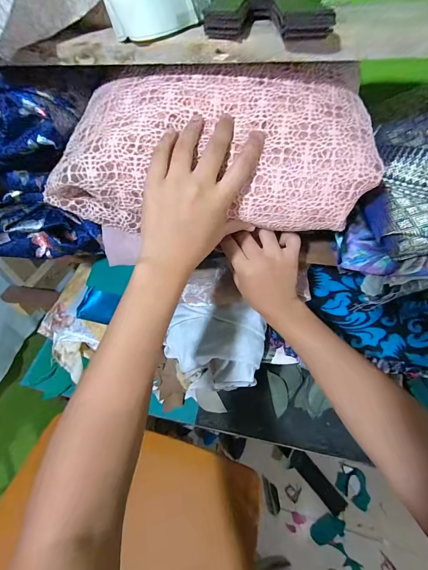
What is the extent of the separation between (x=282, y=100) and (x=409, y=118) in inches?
6.98

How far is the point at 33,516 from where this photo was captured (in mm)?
185

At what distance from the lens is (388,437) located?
262 mm

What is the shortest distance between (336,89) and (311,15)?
84 mm

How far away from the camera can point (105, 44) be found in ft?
0.85

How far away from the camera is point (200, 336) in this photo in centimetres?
47.6

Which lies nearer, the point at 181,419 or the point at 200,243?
the point at 200,243

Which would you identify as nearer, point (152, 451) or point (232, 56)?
point (232, 56)

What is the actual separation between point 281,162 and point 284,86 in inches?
3.15

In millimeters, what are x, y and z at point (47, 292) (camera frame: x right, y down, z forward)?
(-436, 20, 754)

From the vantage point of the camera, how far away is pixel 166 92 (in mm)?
270

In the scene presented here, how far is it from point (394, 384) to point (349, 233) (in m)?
0.16

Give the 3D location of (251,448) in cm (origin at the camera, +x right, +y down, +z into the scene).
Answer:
(15.7, 67.9, 118.9)

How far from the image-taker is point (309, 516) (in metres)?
1.07

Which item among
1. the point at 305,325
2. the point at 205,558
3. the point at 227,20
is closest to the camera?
the point at 227,20

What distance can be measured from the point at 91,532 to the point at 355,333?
0.38m

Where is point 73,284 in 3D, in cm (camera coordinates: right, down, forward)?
(-28.8, 0.0, 58.9)

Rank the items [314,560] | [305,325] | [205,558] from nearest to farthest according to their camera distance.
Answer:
[305,325] → [205,558] → [314,560]

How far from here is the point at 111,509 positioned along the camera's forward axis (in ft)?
0.65

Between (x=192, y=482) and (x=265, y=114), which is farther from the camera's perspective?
(x=192, y=482)

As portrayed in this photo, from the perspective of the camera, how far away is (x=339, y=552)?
39.61 inches

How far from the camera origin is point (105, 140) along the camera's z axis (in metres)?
0.26

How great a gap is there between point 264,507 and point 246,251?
117.6 centimetres
